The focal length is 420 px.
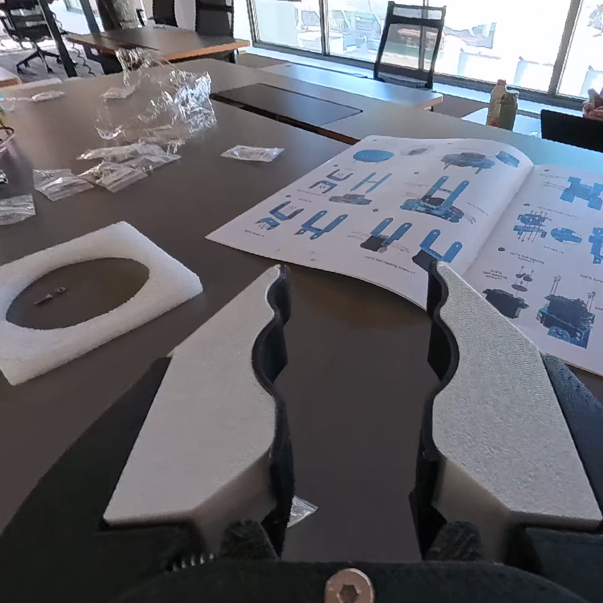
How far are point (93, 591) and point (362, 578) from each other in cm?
3.5

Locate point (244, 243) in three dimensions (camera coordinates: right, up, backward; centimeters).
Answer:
(-4.1, 4.6, -35.0)

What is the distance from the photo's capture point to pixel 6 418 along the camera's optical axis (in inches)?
9.39

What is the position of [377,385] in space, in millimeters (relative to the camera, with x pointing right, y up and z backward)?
(44, -46, -223)

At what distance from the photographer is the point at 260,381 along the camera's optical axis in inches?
3.49

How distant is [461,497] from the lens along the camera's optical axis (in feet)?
0.211

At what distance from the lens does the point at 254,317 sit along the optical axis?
108mm

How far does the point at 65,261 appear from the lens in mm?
343

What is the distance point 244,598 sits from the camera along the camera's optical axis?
5.1cm

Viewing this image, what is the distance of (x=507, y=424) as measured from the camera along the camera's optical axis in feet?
0.233

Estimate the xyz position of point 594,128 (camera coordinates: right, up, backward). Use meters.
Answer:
(0.914, 0.531, -1.170)

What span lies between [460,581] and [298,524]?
0.456 ft

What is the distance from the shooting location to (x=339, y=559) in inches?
6.35

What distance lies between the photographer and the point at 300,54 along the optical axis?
472.5 centimetres
